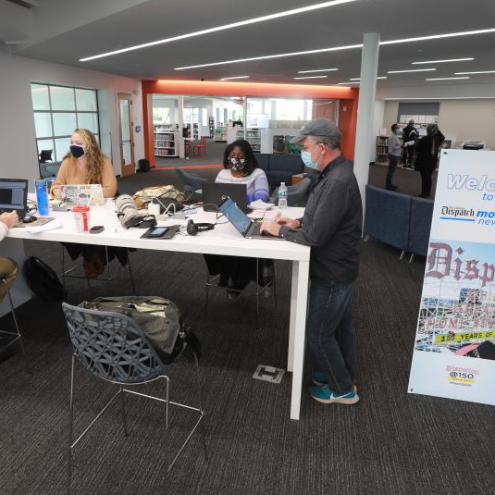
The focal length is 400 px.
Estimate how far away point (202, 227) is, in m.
2.63
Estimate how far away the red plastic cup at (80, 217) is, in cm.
273.0
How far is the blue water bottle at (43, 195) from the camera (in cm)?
311.3
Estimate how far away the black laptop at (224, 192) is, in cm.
320.5
